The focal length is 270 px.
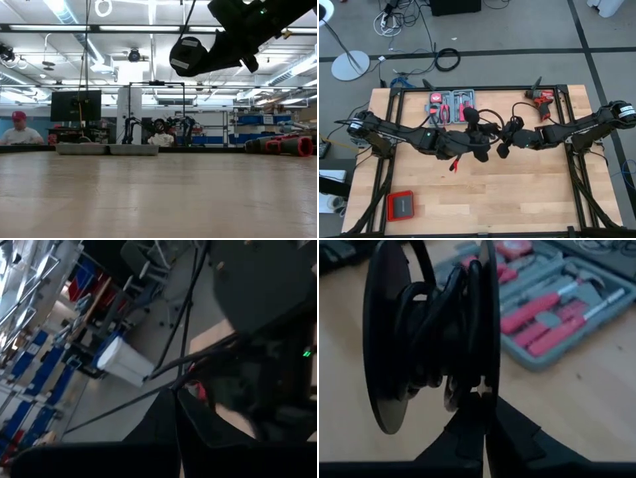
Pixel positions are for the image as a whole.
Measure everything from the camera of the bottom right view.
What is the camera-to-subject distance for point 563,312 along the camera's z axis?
0.368 metres

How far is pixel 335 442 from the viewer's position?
0.913 feet

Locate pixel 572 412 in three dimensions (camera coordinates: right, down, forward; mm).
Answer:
(99, 56, 292)

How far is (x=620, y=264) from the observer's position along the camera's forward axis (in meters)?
1.902

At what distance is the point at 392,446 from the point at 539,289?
289mm

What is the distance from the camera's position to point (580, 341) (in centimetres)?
34.9

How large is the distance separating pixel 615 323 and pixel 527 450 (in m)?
0.362

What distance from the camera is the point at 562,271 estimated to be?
16.97 inches

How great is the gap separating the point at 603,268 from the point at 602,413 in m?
0.249

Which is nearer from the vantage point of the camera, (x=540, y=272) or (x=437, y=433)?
(x=437, y=433)

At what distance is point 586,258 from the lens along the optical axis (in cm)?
44.5

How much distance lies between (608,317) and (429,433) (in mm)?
263

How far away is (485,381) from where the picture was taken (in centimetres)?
9.7

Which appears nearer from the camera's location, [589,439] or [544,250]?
[589,439]

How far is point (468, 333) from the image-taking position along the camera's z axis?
10.0 cm

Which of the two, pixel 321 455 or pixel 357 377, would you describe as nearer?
pixel 321 455

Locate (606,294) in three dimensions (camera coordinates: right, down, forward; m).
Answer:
(0.176, -0.089, 0.387)
